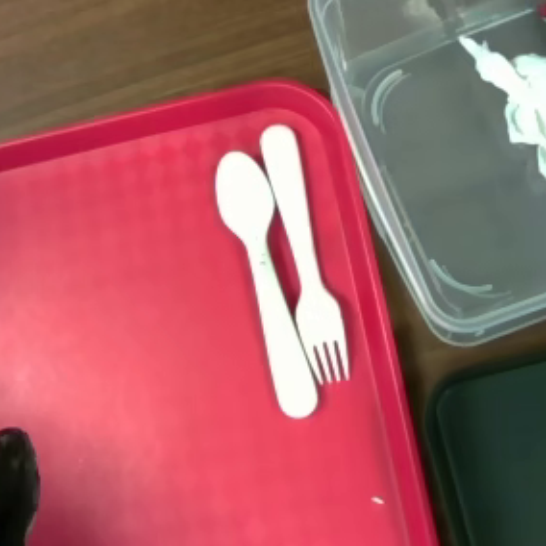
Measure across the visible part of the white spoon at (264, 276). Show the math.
Real size ≈ 16.4 cm
Opposite edges: (233, 151), (300, 418)
Apparent size = √((300 - 233)² + (418 - 151)²) = 275 px
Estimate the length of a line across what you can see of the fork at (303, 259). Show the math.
Real size ≈ 15.7 cm
Opposite edges: (271, 128), (334, 380)
Apparent size = √((334 - 271)² + (380 - 128)²) = 260 px
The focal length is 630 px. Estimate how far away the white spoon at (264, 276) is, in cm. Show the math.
Depth = focal length · real size / apparent size = 630 · 16.4 / 275 = 37.6 cm
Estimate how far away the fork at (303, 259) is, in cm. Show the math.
Depth = focal length · real size / apparent size = 630 · 15.7 / 260 = 38.0 cm
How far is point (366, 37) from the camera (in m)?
0.379
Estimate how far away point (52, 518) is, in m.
0.359
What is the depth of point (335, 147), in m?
0.385
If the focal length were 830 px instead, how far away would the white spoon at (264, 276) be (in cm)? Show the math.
Depth = focal length · real size / apparent size = 830 · 16.4 / 275 = 49.5 cm
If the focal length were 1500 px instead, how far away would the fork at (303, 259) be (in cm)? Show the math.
Depth = focal length · real size / apparent size = 1500 · 15.7 / 260 = 90.6 cm
